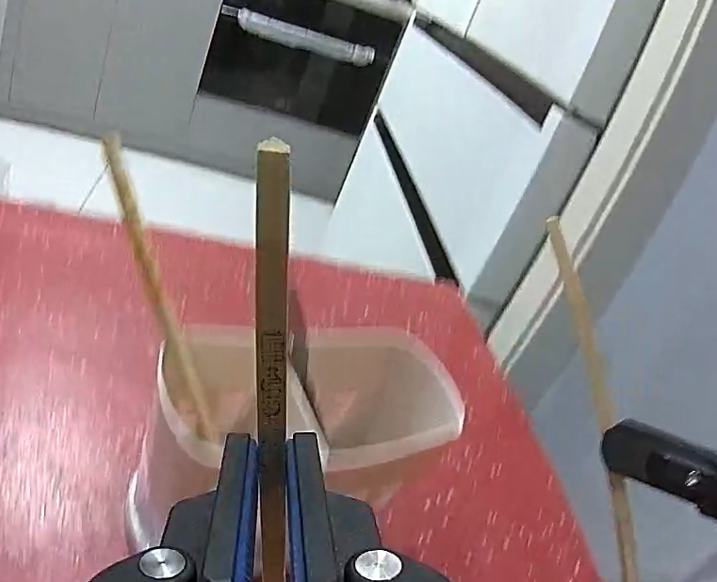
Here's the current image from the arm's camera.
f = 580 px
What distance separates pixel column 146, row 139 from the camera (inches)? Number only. 74.9
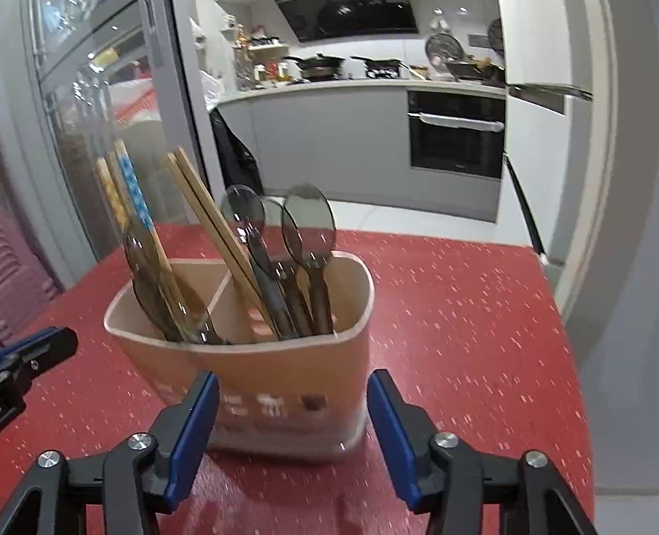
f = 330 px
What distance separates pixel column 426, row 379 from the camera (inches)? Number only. 10.6
